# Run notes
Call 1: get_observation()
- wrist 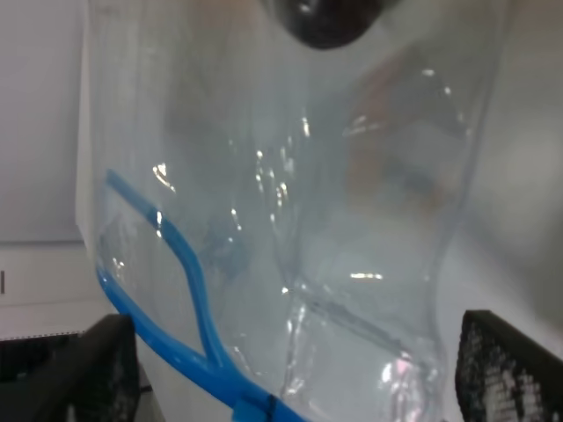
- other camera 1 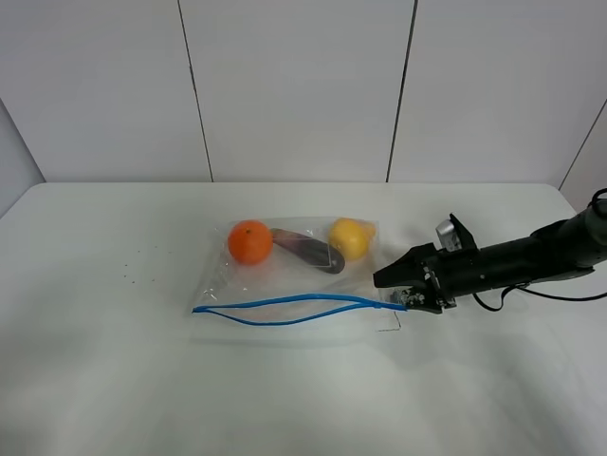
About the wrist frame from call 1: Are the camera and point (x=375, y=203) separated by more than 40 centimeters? No
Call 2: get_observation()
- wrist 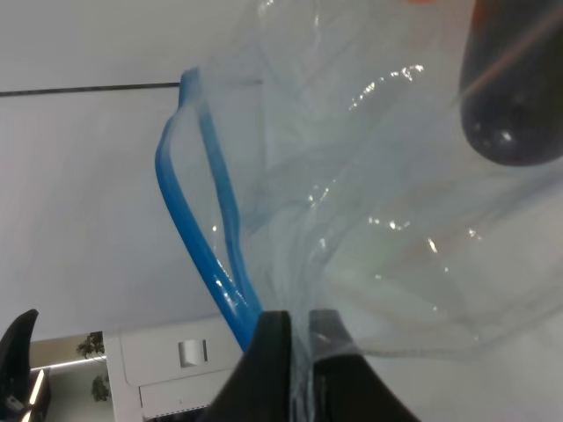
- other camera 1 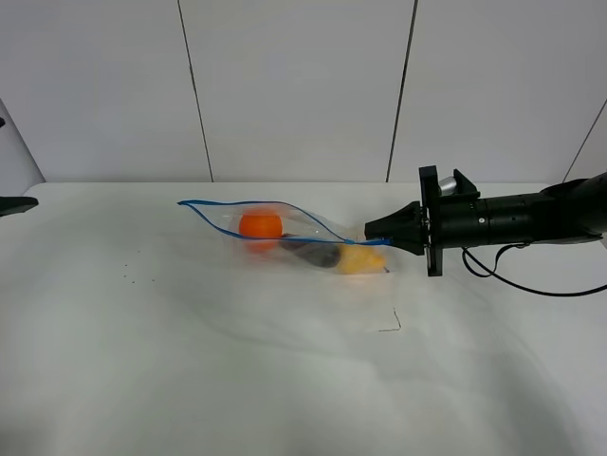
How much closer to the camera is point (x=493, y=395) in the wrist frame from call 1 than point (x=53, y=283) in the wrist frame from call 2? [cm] 59.9 centimeters
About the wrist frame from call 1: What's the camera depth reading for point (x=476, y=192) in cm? 13.4 centimeters
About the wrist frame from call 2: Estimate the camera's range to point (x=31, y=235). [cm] 66.0 centimeters
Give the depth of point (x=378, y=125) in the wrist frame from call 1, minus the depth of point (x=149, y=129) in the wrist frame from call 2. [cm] -48.9 centimeters
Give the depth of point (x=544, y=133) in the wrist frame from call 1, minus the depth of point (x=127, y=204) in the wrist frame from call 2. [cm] -55.7 centimeters
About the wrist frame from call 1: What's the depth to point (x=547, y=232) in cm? 11.9 centimeters
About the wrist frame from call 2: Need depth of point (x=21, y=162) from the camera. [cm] 62.8 centimeters
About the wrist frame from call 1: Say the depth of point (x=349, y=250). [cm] 17.1 centimeters
